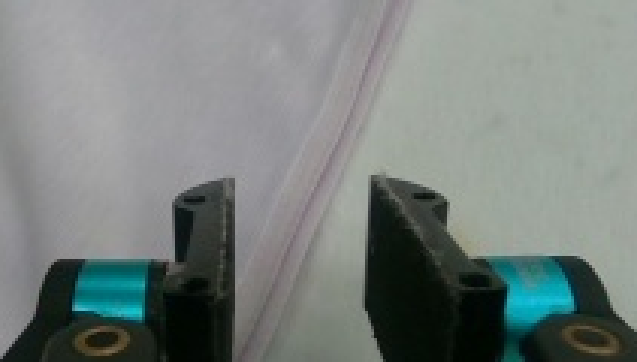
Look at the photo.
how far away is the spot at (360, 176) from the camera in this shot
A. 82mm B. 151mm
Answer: B
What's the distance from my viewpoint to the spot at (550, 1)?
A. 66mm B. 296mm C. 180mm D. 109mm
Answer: C
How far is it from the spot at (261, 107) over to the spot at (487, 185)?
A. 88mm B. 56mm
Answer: B
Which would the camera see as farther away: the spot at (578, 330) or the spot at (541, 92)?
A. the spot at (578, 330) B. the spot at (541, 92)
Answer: B
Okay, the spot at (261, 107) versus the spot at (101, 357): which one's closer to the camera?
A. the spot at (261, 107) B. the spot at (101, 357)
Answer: B
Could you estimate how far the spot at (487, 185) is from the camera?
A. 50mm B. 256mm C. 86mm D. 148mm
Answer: D
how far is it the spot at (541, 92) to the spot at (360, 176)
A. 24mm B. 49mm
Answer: B
